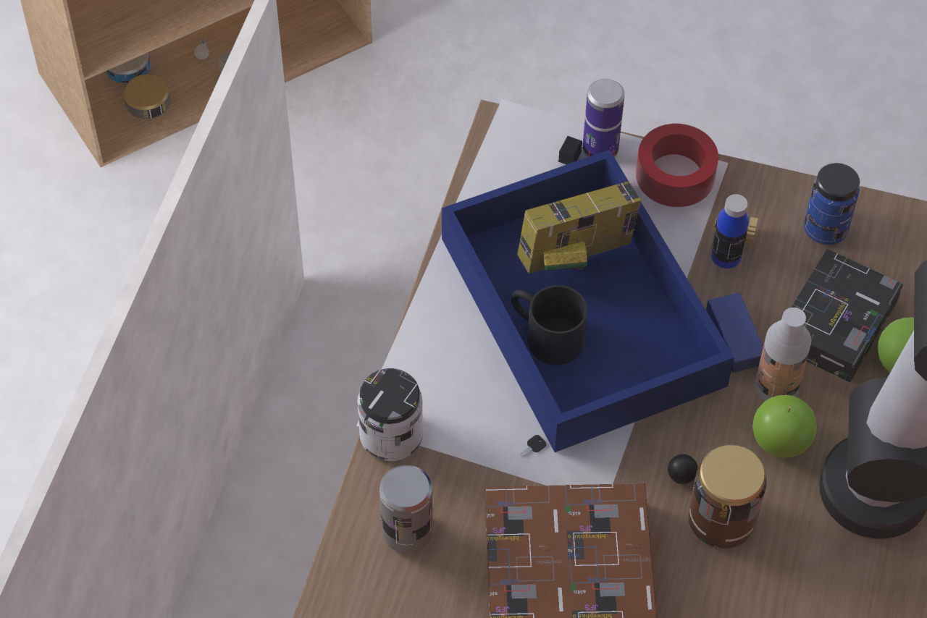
What depth would a depth sensor at the camera report for the jar at (832, 203) in feet? Round it. Number only.
Answer: 9
What's the distance from my viewpoint to pixel (255, 494) in feet? Round it. Number only.
Answer: 11
Camera distance of pixel (528, 248) in feet? Round it. Number only.
Answer: 9
Depth estimate for pixel (814, 300), please. Measure in feet. Round it. Number only.
Answer: 9
Can you tell if the mug at (554, 323) is more than 4.1 ft away from the camera? Write 1 for yes and 0 for no.
Answer: 1
Compare pixel (642, 508) with pixel (432, 223): which one is closer to the camera?
Answer: pixel (642, 508)
Give me the range from the camera to the can at (406, 509). Measure in feet. Round it. Number only.
Answer: 8
